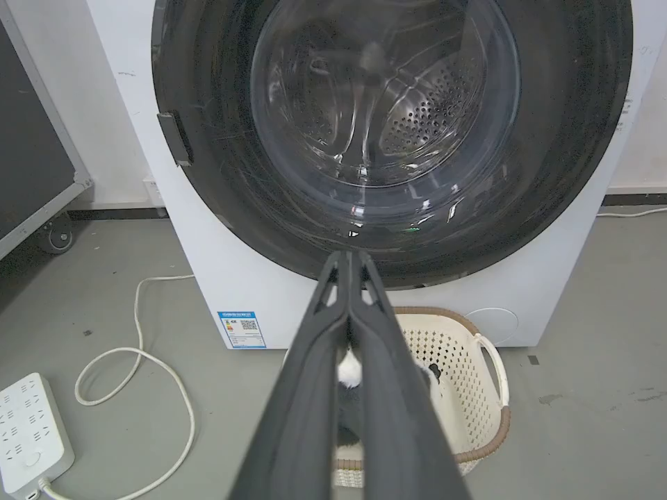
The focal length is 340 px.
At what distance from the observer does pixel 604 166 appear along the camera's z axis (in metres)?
0.39

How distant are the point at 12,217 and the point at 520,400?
1257 millimetres

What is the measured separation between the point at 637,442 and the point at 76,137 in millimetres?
1530

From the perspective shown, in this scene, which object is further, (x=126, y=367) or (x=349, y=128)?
(x=126, y=367)

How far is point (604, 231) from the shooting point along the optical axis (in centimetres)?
91.0

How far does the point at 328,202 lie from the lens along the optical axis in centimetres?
48.4

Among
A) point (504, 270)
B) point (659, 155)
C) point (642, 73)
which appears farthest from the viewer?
point (659, 155)

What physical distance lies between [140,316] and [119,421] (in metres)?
0.27

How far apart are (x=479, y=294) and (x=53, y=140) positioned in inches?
47.59

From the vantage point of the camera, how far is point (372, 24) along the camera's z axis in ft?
1.16

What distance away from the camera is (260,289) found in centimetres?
57.9

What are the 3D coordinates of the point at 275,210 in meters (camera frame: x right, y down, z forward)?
(-0.076, -0.052, 0.451)

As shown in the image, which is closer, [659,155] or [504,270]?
[504,270]

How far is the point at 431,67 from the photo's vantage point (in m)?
0.38

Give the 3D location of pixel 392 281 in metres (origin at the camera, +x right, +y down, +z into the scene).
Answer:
(0.083, 0.045, 0.475)

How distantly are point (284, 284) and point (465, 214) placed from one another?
30.6 cm

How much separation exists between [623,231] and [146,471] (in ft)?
4.13

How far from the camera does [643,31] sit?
0.30m

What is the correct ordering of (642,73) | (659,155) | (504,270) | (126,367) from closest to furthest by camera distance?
(642,73) < (504,270) < (126,367) < (659,155)

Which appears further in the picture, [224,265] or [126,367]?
[126,367]

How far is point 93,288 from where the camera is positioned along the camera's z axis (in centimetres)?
95.7

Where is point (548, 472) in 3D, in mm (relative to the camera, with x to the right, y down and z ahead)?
(326, 341, 487)

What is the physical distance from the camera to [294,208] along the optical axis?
0.46 m
